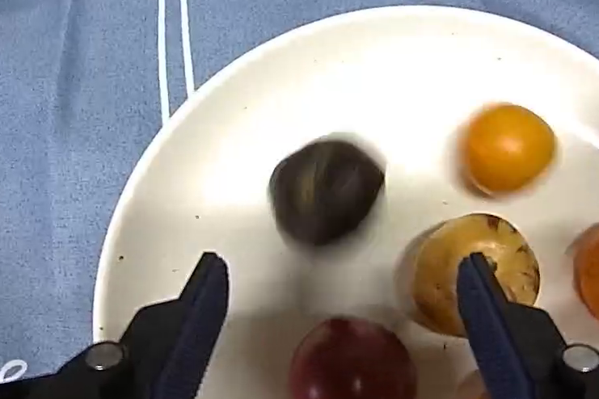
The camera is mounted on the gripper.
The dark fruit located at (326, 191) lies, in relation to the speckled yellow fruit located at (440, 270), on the left side of it in the image.
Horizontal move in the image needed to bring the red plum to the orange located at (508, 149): right.
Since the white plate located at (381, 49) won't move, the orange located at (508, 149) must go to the left in the image to meet it.
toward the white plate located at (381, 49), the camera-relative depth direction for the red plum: farther
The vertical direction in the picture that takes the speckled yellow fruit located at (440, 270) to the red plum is down.
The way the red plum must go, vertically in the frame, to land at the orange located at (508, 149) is up.
